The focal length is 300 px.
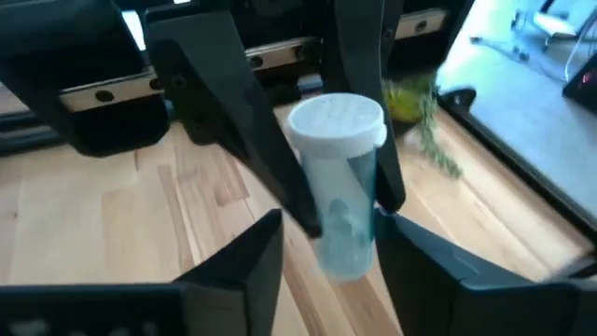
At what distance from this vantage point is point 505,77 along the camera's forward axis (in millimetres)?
2506

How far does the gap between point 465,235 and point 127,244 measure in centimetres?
42.8

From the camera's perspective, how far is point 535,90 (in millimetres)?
2426

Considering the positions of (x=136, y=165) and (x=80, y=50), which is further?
(x=136, y=165)

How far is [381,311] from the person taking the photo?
12.99 inches

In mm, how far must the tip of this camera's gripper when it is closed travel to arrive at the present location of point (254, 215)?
296

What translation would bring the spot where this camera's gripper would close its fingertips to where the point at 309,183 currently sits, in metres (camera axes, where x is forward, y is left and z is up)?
(-0.017, 0.009, 0.014)

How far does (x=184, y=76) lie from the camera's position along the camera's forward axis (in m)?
0.104

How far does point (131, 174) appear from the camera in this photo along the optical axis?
41.4 centimetres

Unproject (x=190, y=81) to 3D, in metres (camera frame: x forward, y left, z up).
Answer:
(0.105, 0.039, 0.030)

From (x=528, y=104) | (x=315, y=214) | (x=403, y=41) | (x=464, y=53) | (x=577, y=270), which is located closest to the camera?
(x=315, y=214)

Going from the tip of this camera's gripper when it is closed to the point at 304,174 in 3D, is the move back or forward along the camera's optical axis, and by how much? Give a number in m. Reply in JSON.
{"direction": "back", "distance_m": 0.017}

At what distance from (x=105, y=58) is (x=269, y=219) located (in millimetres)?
77

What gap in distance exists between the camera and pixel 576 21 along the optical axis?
123.94 inches

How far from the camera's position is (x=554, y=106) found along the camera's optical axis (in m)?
2.283

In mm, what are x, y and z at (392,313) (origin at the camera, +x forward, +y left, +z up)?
(330, -96, -159)

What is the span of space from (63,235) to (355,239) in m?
0.389

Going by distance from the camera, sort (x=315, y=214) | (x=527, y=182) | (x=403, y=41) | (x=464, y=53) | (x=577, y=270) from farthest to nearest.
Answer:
1. (x=464, y=53)
2. (x=527, y=182)
3. (x=577, y=270)
4. (x=403, y=41)
5. (x=315, y=214)

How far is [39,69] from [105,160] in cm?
38.7

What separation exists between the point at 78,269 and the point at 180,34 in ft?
1.124

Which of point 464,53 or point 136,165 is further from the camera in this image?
point 464,53

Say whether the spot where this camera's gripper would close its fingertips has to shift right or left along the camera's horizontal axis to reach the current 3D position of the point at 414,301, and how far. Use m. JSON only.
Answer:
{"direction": "right", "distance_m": 0.017}

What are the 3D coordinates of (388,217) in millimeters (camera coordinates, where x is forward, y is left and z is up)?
(97, -27, -16)

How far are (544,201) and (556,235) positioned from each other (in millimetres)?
61

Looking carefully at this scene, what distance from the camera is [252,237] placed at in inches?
3.15

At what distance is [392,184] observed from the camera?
0.104 m

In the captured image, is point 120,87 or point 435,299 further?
point 120,87
